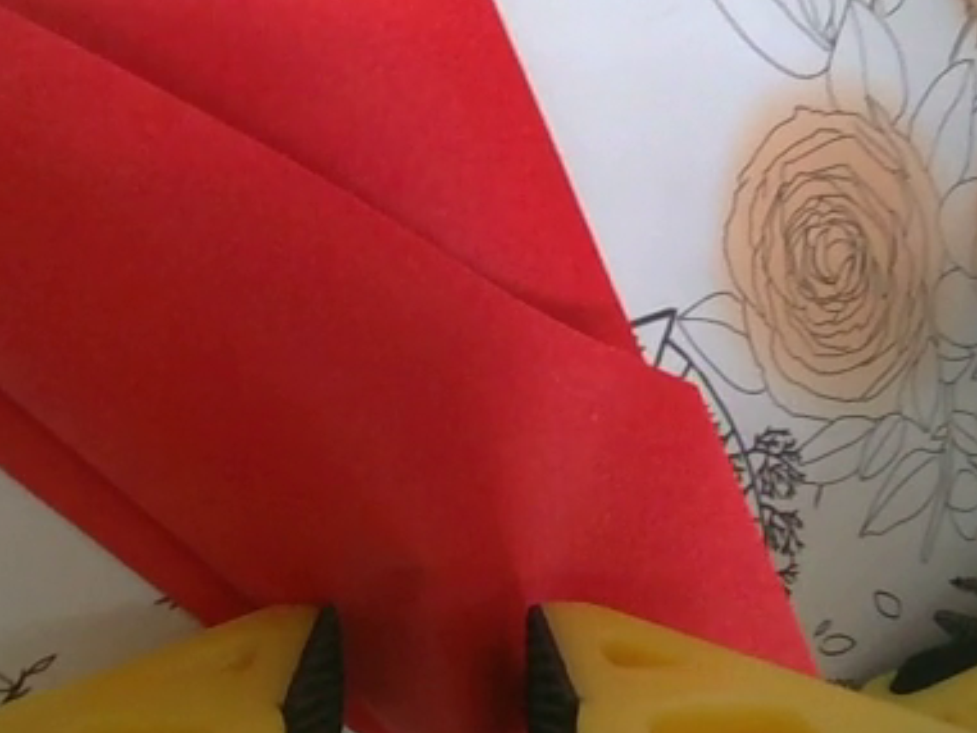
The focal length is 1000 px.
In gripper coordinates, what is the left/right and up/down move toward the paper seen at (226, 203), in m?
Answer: 0.018 meters to the left and 0.041 meters up
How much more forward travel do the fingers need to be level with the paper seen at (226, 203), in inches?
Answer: 0.4 inches
